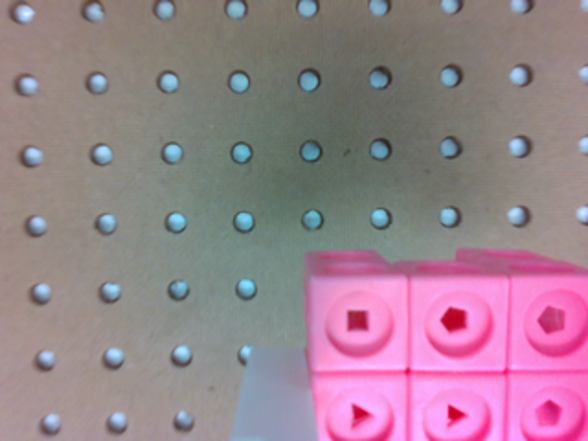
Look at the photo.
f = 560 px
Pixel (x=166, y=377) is 0.0 cm above the work surface.
